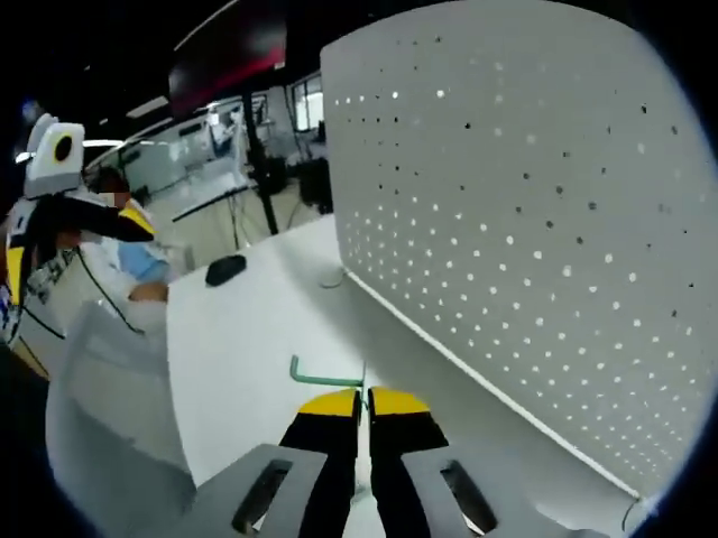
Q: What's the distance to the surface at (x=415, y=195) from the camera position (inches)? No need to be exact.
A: Approximately 9 in.
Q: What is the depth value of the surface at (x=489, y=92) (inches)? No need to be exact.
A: 4 in, roughly.
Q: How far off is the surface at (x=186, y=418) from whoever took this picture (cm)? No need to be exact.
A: The depth is 21 cm.
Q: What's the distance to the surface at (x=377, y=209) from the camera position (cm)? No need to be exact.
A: Its depth is about 28 cm.
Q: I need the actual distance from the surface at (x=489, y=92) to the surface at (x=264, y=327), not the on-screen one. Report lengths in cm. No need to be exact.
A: Around 39 cm.
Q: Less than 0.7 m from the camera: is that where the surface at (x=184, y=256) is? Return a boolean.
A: false
